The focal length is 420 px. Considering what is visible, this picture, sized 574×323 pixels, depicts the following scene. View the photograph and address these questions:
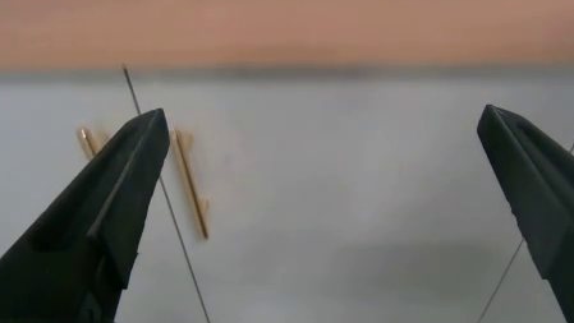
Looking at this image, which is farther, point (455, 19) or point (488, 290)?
point (488, 290)

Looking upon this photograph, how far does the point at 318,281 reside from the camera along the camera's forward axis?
56.4cm

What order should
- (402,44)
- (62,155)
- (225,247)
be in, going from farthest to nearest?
(225,247)
(62,155)
(402,44)

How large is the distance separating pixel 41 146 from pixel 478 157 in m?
0.410

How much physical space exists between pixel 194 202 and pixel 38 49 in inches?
7.61

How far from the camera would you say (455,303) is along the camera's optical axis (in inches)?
24.13

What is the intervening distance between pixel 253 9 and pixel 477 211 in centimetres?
31.6

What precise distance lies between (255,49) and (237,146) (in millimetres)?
105

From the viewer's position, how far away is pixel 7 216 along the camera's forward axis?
46.6 cm

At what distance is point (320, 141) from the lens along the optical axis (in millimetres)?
373

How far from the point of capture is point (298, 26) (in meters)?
0.321

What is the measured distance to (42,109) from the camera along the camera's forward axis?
353 mm

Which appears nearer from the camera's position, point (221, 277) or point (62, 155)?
point (62, 155)

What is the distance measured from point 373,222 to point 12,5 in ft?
1.377

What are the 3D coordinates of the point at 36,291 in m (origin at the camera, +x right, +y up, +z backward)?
(-0.042, -0.022, -0.070)

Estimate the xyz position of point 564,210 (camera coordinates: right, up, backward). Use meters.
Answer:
(0.059, -0.010, -0.086)

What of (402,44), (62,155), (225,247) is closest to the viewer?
(402,44)

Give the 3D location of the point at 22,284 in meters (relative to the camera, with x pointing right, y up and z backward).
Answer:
(-0.045, -0.021, -0.071)

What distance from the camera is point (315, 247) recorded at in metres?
0.502

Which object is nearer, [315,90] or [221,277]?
[315,90]

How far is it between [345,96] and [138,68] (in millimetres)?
164

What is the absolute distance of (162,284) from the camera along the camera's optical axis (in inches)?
22.64

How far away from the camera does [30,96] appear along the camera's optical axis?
1.126 ft
